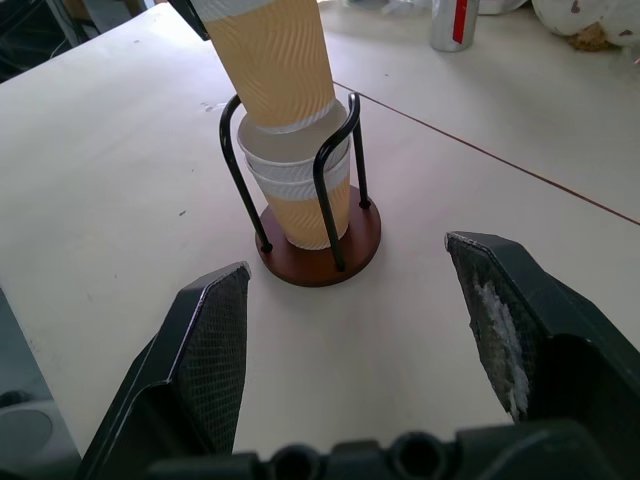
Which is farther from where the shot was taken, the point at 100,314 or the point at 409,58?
the point at 409,58

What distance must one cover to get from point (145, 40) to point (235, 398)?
0.590 m

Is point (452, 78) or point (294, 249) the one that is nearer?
point (294, 249)

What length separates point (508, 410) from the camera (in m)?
0.074

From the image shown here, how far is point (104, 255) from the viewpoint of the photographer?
312 mm

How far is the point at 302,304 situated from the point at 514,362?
211 millimetres

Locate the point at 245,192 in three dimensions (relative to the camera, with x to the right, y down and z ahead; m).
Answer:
(-0.046, -0.031, 0.262)

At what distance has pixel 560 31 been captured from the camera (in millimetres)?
423

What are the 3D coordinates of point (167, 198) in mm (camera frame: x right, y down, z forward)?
(-128, -35, 343)

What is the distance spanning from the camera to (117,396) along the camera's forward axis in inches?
2.36

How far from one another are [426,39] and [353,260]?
0.332m

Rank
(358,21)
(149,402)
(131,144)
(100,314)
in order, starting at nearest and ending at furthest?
(149,402)
(100,314)
(131,144)
(358,21)

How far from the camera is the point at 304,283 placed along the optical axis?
28.0 cm

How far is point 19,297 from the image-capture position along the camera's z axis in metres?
0.293

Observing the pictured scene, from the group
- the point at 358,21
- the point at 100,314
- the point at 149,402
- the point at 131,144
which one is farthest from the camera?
the point at 358,21

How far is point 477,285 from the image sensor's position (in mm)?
83

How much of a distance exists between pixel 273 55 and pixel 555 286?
15.2 centimetres

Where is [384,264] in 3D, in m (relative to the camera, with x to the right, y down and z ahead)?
(0.051, 0.018, 0.289)

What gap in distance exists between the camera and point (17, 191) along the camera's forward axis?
362mm

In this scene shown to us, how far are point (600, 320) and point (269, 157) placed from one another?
0.176 m

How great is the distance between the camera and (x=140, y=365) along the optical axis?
0.064 metres

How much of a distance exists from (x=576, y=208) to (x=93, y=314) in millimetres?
371

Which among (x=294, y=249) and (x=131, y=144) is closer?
(x=294, y=249)
